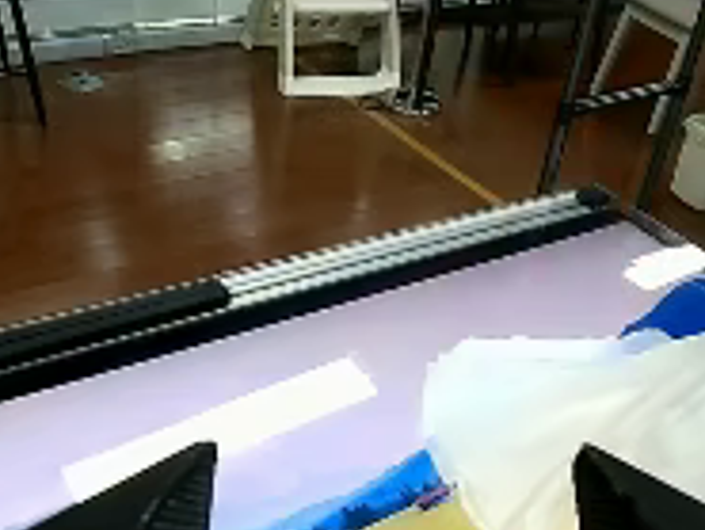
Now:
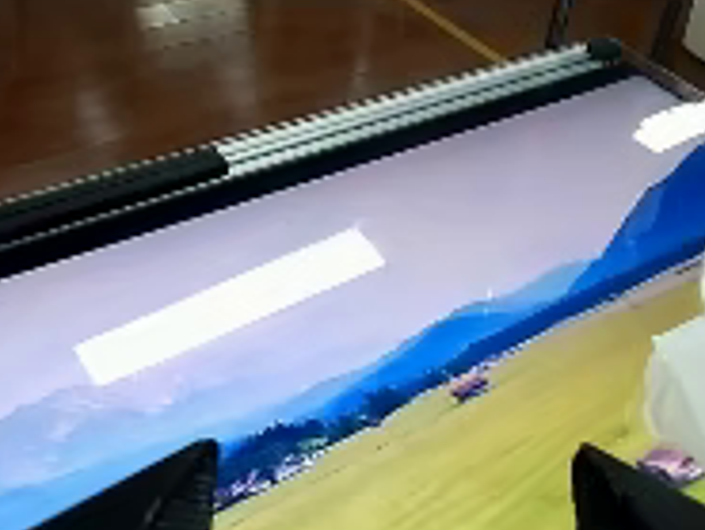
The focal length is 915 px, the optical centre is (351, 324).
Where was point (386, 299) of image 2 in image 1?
[376, 428]
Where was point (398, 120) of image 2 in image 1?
[392, 257]
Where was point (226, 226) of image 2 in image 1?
[224, 354]
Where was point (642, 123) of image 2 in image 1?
[627, 265]
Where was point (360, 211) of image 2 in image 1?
[355, 343]
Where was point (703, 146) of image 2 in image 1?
[680, 288]
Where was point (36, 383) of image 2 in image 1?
[29, 502]
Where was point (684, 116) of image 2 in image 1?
[665, 260]
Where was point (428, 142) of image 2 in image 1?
[423, 280]
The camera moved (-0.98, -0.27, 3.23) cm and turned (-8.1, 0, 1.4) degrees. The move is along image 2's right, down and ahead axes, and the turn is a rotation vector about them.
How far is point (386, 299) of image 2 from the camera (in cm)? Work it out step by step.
Match in image 1: (376, 428)
Lens distortion: small
Corrected for the turn = (376, 428) rotated by (8.1, 0, -1.4) degrees = (377, 298)
Disparity in x = 377 - 386 = -9 px, too small to triangulate
Depth by eye: about 94.6 cm
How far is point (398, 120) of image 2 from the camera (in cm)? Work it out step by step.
Match in image 1: (392, 257)
Lens distortion: small
Corrected for the turn = (392, 257) rotated by (8.1, 0, -1.4) degrees = (390, 124)
Disparity in x = 390 - 398 = -8 px, too small to triangulate
Depth by eye: about 119.8 cm
